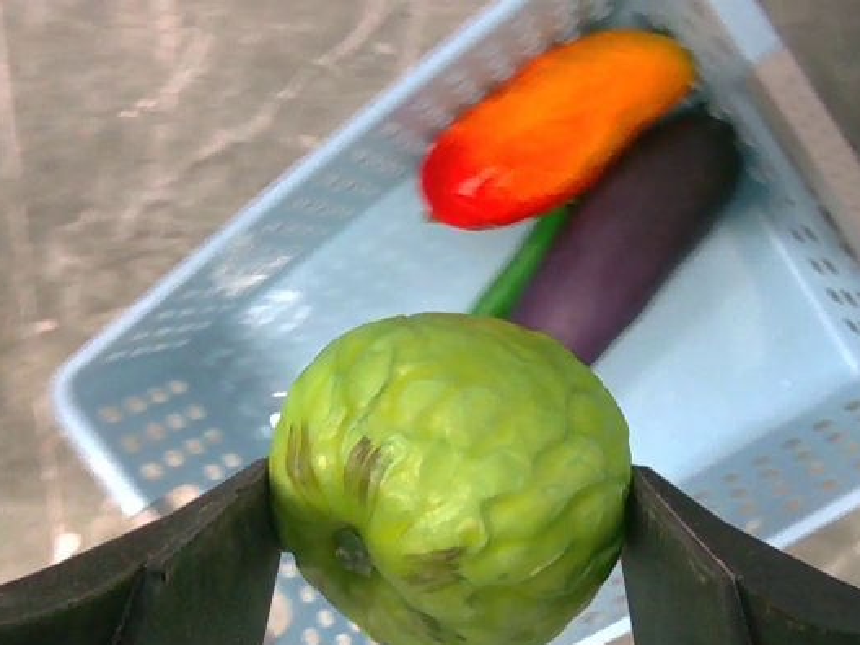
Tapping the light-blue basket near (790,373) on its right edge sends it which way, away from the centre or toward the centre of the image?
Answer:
toward the centre
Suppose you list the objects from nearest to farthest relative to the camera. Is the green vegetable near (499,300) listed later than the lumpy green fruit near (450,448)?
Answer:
yes
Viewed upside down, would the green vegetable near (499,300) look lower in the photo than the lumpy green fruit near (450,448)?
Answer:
yes
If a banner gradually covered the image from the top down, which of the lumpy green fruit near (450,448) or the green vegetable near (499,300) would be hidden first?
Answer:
the green vegetable
